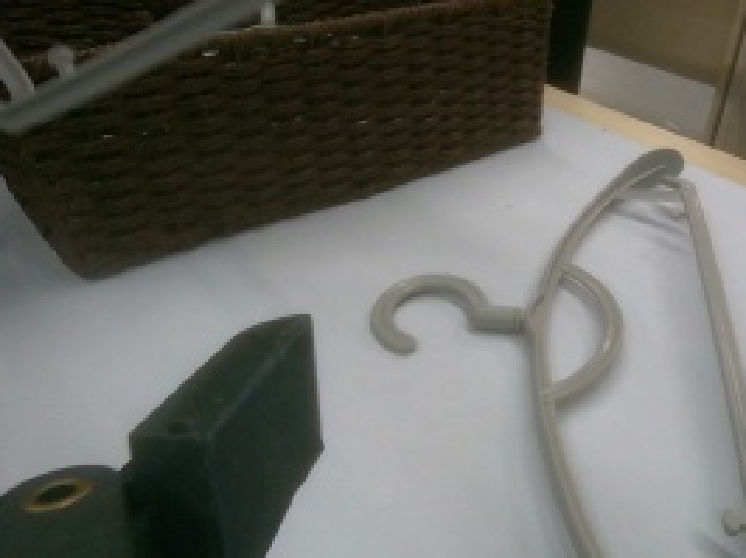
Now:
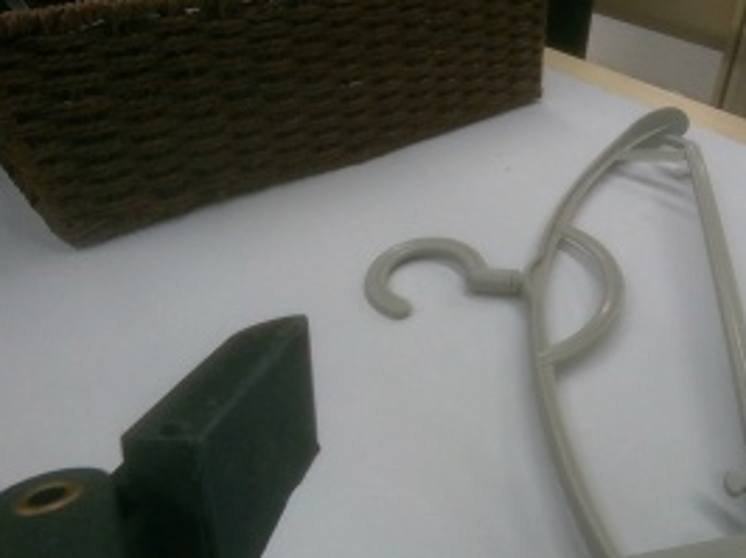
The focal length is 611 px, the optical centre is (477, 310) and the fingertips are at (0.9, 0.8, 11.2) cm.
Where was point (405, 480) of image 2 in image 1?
[409, 515]
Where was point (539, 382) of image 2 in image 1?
[542, 419]
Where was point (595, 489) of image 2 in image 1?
[597, 526]
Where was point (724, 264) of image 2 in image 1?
[721, 305]
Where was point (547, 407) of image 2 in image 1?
[550, 443]
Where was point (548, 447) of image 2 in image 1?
[550, 482]
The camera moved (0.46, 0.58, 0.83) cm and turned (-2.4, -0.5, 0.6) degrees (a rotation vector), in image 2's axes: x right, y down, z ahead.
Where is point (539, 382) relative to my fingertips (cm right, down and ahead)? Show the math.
Same point in image 1: (542, 419)
Lens distortion: small, but the shift is too small to rely on once the turn is undone
Depth ≈ 26.2 cm
Right of the camera = (x - centre x) · depth / focal length = (539 - 477) · 26.2 / 611 = 2.7 cm
Down from the camera = (y - centre y) · depth / focal length = (382 - 310) · 26.2 / 611 = 3.1 cm
From the fingertips = (right, down, depth) - fingertips = (2.7, 3.1, 26.2) - (0.9, 0.8, 11.2) = (1.8, 2.3, 15.0) cm
Between the fingers? no
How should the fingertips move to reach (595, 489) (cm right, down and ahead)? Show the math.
Same point in image 1: (597, 526)
Lens distortion: small
Corrected for the turn = (597, 526) rotated by (2.4, 0.5, -0.6) degrees = (603, 497)
Parallax in x = 603 - 595 = 8 px, too small to triangulate
Depth ≈ 23.3 cm
Right of the camera = (x - centre x) · depth / focal length = (595 - 477) · 23.3 / 611 = 4.5 cm
Down from the camera = (y - centre y) · depth / focal length = (489 - 310) · 23.3 / 611 = 6.8 cm
From the fingertips = (right, down, depth) - fingertips = (4.5, 6.8, 23.3) - (0.9, 0.8, 11.2) = (3.6, 6.0, 12.1) cm
Between the fingers? no
